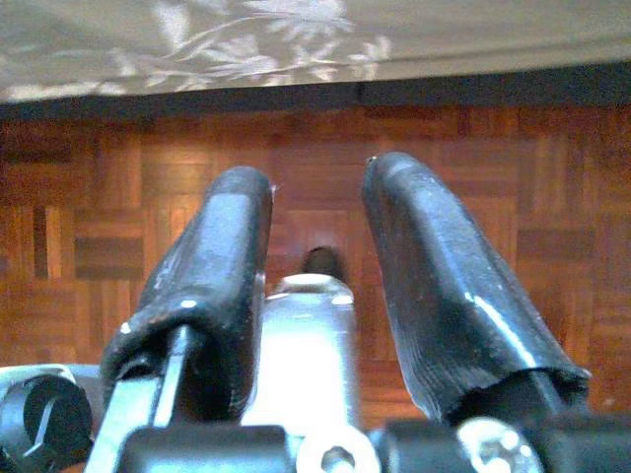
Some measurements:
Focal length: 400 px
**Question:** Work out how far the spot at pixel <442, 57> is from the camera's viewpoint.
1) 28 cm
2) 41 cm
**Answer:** 2

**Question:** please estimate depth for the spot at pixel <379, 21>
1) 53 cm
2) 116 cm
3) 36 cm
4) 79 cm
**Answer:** 3

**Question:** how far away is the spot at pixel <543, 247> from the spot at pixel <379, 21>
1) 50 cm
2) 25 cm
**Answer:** 1

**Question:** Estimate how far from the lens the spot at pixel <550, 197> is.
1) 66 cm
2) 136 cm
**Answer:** 1

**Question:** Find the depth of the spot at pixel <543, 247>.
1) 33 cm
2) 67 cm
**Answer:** 2

